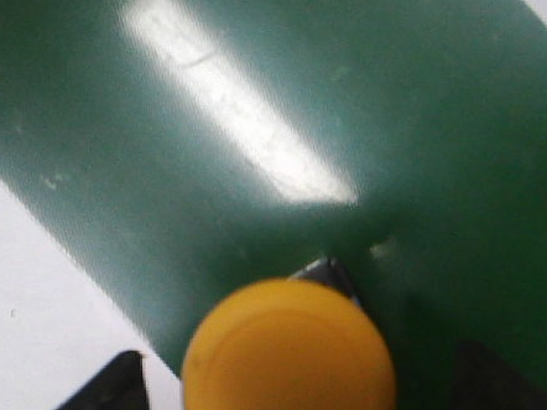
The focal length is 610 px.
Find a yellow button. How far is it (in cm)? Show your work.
Position in the image: (288, 372)
Endpoints: (183, 392), (395, 392)
Apparent size = 395 - 183 = 212 px
Actual size ≈ 3.9 cm
Distance = focal length × actual size / apparent size = 610 × 3.9 / 212 = 11.2 cm
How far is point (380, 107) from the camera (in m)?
0.18
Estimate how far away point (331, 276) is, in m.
0.18
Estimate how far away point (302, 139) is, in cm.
18.3
